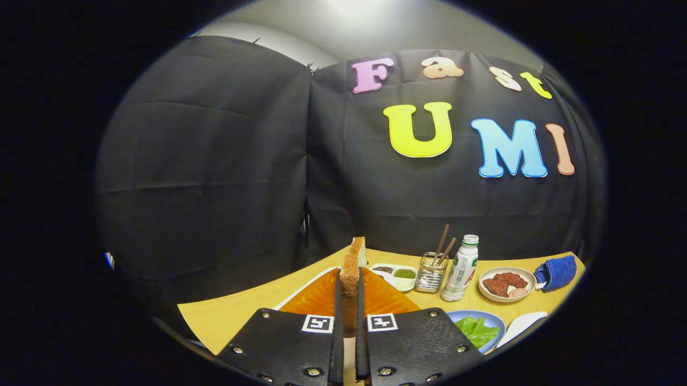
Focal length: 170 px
The camera sees the spot at (417, 302) at a depth of 33.6 cm.
The distance of the spot at (348, 154) from the spot at (386, 239) is about 48.9 cm.
The camera is separated from the spot at (372, 191) by 76.1 cm.
Checking the spot at (217, 274) against the spot at (358, 76), the one with less depth is the spot at (217, 274).
